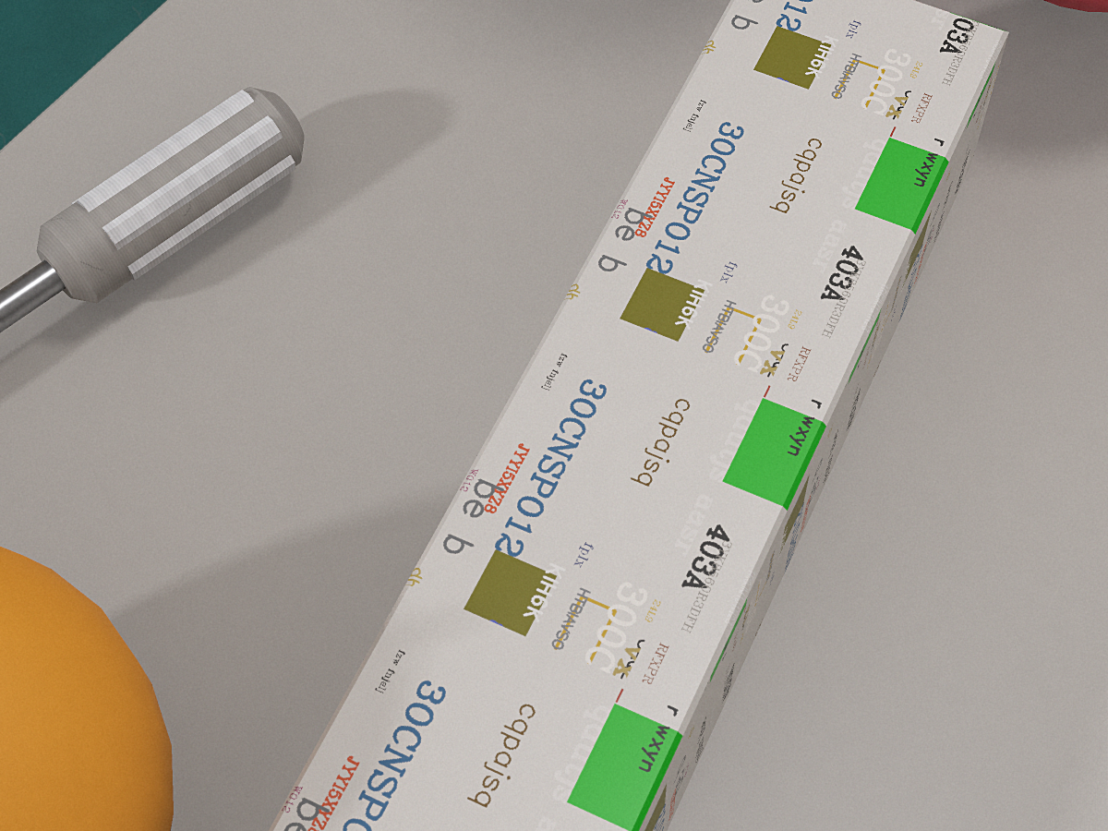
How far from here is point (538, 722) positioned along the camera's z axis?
251 mm

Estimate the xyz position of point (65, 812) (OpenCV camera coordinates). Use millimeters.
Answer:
(-60, 49, 229)

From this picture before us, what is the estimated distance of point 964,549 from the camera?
303 mm

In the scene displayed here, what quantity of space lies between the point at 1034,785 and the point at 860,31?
4.83 inches

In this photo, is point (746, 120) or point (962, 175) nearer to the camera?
point (746, 120)

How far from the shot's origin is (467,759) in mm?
249

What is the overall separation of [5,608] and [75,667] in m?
0.012

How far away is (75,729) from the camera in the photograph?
0.233m

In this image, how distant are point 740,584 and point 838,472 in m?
0.056

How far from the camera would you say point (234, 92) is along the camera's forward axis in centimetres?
35.1

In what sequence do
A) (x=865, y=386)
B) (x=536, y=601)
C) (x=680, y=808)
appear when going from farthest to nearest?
(x=865, y=386)
(x=680, y=808)
(x=536, y=601)

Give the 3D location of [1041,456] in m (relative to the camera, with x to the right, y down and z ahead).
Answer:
(0.081, 0.007, 0.310)

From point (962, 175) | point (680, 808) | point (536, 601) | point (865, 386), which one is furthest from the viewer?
point (962, 175)

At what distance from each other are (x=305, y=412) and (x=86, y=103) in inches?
3.16

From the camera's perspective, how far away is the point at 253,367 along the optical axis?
322mm

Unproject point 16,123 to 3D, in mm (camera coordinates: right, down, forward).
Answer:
(-394, -214, 1371)

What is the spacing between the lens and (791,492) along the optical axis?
26.7cm

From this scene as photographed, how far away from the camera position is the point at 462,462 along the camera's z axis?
12.30 inches

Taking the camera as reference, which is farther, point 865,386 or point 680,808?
point 865,386

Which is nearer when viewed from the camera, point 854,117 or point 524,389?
point 524,389

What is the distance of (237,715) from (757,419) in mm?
94

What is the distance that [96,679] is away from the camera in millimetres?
241

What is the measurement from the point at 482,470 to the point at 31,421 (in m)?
0.093
